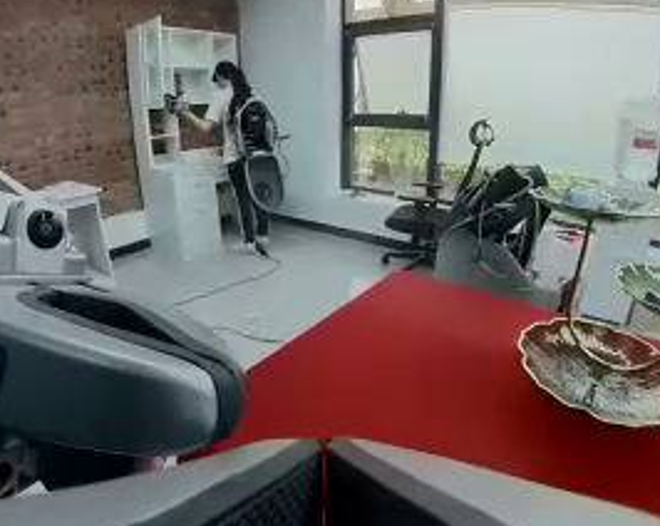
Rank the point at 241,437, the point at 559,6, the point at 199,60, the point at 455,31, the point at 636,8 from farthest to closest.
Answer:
the point at 199,60, the point at 455,31, the point at 559,6, the point at 636,8, the point at 241,437

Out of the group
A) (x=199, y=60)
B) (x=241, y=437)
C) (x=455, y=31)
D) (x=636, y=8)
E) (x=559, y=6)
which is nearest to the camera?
(x=241, y=437)

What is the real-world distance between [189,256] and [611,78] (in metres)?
3.587

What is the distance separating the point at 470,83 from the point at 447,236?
2.178m

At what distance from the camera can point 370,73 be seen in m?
3.319

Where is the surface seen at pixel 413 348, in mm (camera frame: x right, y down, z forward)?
(141, 146, 622)

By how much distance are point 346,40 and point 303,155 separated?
1.188 meters

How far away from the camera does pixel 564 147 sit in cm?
253.3

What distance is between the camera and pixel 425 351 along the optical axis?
2.014 ft

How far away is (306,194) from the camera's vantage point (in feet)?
12.372

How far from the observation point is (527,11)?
2.339 m

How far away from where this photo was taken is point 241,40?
3.625 meters

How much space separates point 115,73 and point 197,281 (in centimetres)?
197.1

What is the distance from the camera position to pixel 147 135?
2895 millimetres

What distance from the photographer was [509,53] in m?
2.529

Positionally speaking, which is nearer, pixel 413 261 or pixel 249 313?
pixel 249 313

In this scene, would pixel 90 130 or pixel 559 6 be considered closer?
pixel 559 6

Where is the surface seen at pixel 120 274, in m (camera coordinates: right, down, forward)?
(-1.701, 0.096, 2.814)

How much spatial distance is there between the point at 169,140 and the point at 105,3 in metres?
1.336

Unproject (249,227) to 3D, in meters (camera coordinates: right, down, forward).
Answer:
(-0.708, -0.315, 3.239)

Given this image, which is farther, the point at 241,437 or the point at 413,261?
the point at 413,261

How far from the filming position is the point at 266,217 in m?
3.311

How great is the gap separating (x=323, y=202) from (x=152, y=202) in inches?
63.31
